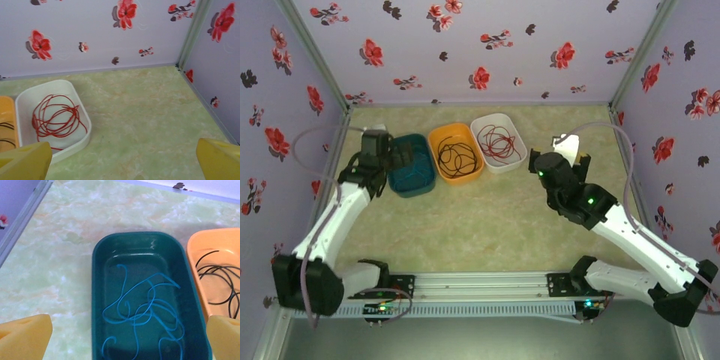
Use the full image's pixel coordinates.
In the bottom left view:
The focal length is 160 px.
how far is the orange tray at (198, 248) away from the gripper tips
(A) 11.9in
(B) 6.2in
(A) 11.9in
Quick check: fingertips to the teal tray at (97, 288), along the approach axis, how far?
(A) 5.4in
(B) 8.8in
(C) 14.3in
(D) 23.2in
(A) 5.4in
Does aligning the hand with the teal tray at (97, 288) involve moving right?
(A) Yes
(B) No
(B) No
